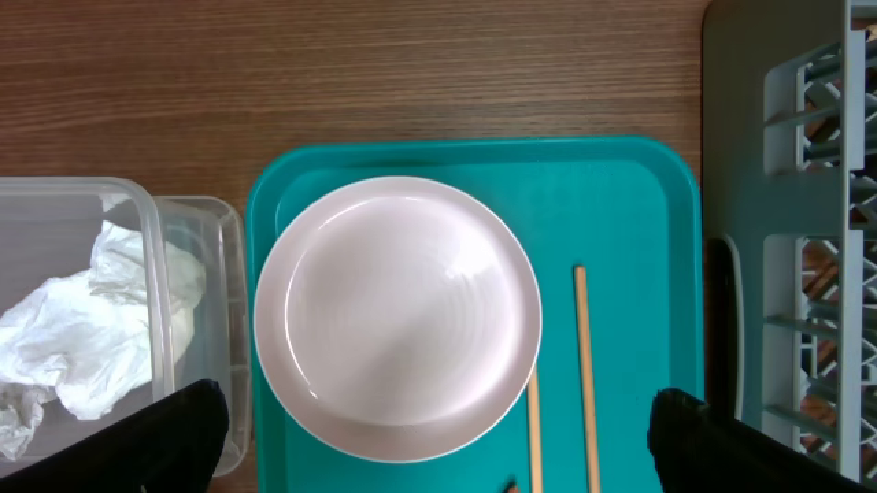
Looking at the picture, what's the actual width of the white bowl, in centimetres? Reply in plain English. Best guess: 19 centimetres.
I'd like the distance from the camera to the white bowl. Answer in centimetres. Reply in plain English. About 31 centimetres.
